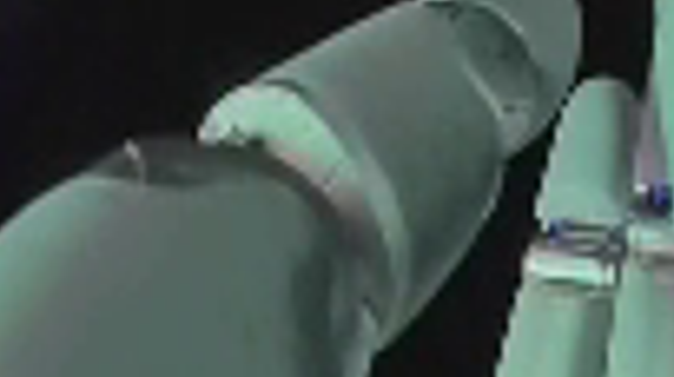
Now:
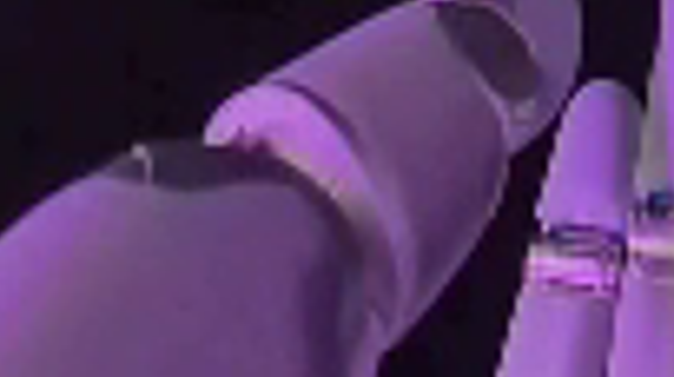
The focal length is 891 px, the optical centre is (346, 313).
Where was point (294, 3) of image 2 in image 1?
[289, 5]
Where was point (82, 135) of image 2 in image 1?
[78, 145]
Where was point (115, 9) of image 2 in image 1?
[112, 26]
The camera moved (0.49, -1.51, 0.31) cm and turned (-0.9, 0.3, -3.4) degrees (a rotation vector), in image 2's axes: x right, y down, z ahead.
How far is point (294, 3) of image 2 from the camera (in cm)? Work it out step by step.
Same point in image 1: (289, 5)
Lens distortion: too large to triangulate
Depth by eye ≈ 73.1 cm
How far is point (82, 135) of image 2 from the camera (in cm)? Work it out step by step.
Same point in image 1: (78, 145)
Lens distortion: too large to triangulate
Depth by eye ≈ 77.4 cm
